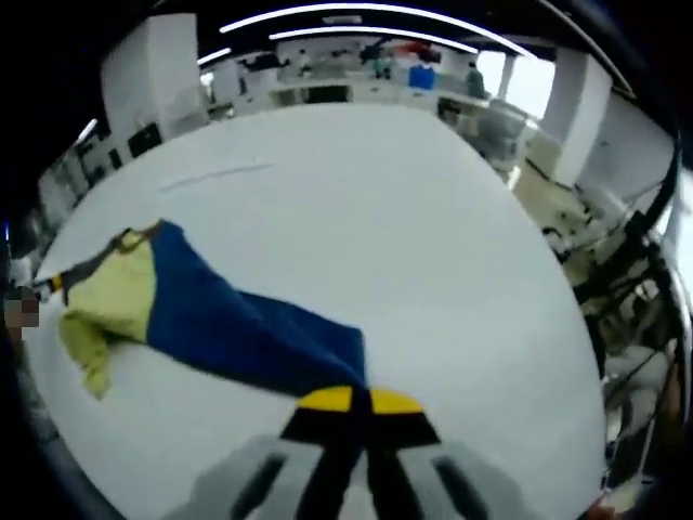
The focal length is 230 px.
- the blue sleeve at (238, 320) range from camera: 15.3 cm.
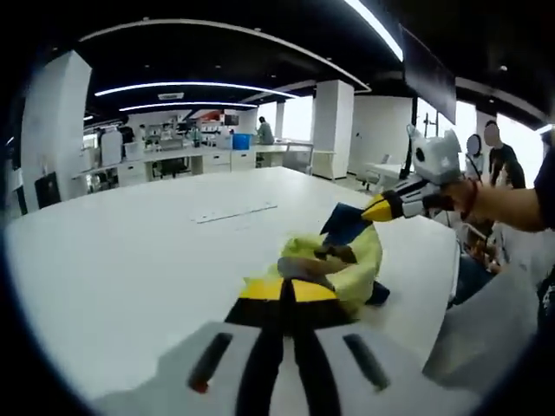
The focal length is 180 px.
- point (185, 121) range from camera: 488.6 cm.
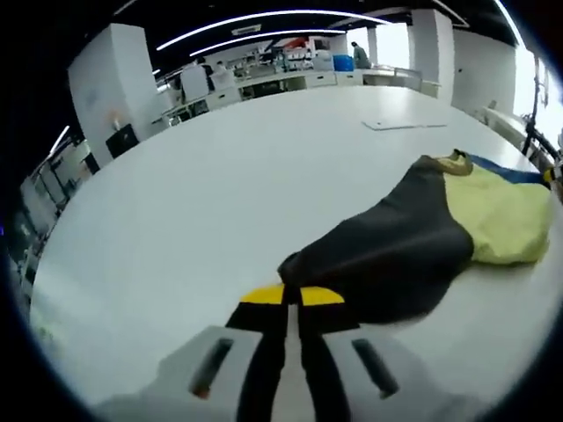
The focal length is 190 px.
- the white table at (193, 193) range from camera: 26.4 cm.
